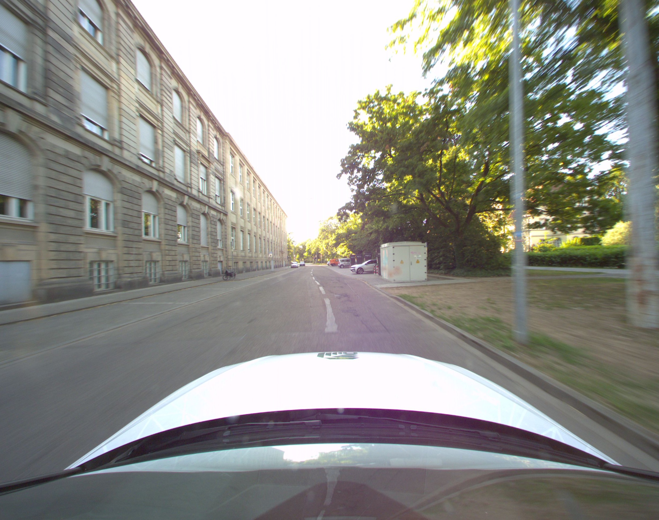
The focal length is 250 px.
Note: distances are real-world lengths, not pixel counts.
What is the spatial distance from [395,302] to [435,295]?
5.29ft

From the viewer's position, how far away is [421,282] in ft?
45.0

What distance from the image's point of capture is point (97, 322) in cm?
671

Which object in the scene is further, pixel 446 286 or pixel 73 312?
pixel 446 286

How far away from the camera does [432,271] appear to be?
66.4ft

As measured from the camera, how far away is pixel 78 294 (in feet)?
33.8

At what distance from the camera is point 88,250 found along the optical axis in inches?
438

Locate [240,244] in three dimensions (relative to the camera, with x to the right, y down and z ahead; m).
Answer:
(-12.02, -1.84, 31.72)

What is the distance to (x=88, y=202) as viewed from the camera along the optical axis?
11414 millimetres

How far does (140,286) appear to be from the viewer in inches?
543

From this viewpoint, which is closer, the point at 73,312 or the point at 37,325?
the point at 37,325

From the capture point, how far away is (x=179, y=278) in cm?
1766

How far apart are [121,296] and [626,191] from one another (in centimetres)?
1642

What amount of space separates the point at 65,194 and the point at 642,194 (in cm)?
1730

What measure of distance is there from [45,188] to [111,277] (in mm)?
4752

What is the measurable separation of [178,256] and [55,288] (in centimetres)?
882

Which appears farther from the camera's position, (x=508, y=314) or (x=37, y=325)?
(x=37, y=325)

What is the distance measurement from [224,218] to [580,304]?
91.8 feet

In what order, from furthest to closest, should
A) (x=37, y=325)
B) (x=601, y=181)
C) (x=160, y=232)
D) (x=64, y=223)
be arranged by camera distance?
1. (x=160, y=232)
2. (x=601, y=181)
3. (x=64, y=223)
4. (x=37, y=325)

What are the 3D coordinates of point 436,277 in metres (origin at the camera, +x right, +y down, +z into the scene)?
(7.17, 1.29, 17.23)

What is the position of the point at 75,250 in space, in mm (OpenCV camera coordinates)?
(-10834, -316, 10341)

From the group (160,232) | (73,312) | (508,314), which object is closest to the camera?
(508,314)

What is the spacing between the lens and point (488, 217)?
2241 centimetres
